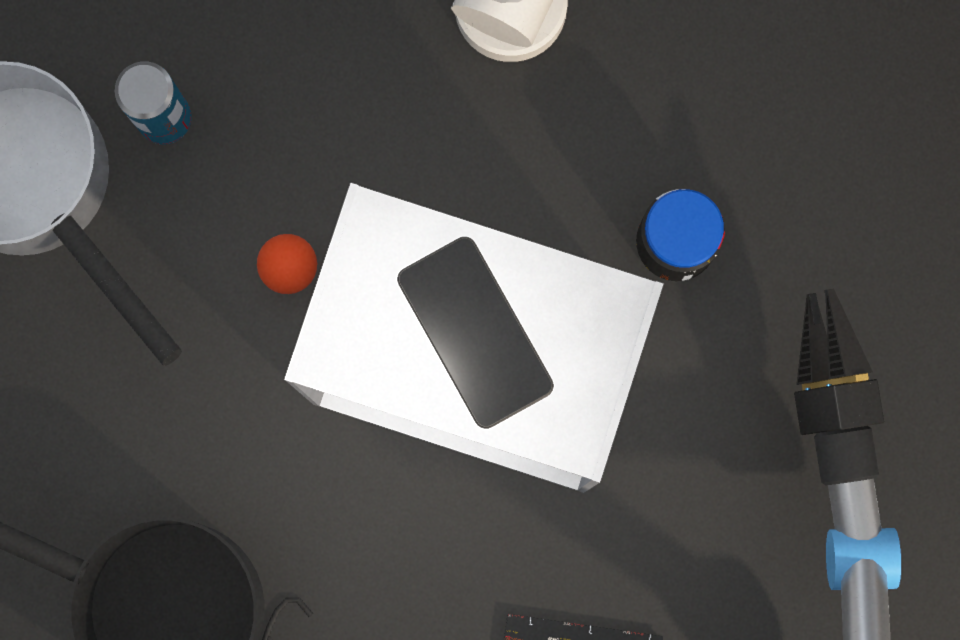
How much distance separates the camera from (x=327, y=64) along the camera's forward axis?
7.060 ft

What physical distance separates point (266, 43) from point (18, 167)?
266 mm

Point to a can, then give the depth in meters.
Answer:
[153,102], 2.012 meters

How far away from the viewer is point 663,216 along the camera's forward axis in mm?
2038

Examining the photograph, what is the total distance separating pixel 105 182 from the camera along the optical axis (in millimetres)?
2127

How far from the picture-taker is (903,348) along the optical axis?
2122mm

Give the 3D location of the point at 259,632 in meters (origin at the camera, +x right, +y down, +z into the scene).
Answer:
(-0.204, 0.289, 2.066)

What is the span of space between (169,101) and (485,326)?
0.405 meters

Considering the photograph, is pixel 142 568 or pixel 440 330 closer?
pixel 440 330

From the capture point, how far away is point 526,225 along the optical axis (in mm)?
2135

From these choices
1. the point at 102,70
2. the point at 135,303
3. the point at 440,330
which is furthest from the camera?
the point at 102,70

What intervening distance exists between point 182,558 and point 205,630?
0.071m

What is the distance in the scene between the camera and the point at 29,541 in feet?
6.572

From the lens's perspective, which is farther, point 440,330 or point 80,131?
point 80,131

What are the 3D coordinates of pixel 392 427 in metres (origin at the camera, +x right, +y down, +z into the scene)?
(-0.083, 0.102, 2.109)

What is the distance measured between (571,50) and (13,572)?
727 millimetres

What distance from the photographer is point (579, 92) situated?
2148 millimetres

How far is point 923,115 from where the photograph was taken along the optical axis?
214.5 cm

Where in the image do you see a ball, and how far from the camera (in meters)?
(287,264), 2.075 meters
